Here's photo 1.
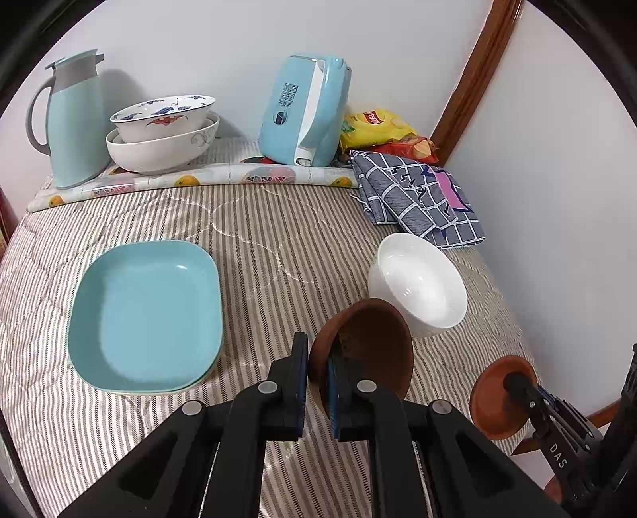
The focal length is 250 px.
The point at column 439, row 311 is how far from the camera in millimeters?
261 millimetres.
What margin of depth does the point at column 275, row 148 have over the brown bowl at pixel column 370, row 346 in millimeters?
230 millimetres.
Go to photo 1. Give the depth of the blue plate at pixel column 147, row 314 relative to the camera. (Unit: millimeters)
183 millimetres.
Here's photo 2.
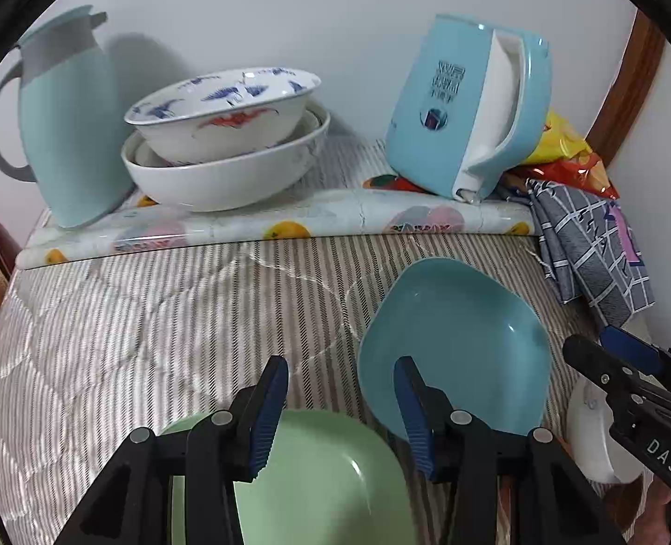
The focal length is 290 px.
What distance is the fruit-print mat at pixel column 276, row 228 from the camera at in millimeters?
224 millimetres.
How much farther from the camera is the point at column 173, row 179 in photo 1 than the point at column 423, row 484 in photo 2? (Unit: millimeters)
147 millimetres.
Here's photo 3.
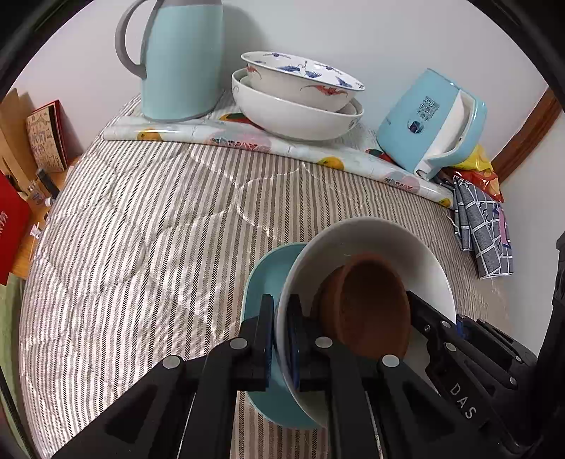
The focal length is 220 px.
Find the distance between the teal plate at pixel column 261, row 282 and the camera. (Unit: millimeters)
156 millimetres.
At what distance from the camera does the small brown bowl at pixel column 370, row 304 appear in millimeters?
130 millimetres.
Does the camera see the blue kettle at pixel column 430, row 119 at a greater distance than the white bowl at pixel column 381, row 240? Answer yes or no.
Yes.
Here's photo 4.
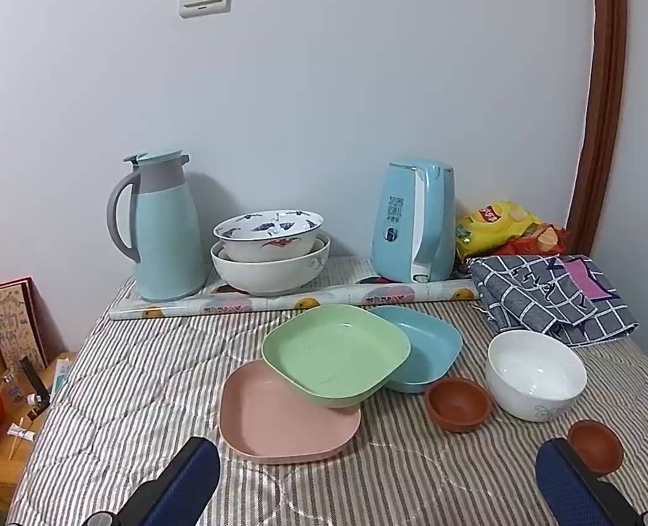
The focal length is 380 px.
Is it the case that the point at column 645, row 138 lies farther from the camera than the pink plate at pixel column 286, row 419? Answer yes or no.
Yes.
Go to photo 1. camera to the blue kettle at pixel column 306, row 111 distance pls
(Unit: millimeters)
309 millimetres.
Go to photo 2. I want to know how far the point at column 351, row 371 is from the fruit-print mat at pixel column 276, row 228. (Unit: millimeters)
124 millimetres.
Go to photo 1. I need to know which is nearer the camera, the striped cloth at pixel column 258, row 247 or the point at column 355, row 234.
The striped cloth at pixel column 258, row 247.
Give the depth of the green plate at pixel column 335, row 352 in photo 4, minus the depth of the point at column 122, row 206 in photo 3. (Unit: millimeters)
238 millimetres.
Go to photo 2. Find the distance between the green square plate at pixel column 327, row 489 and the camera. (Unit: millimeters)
124 millimetres.
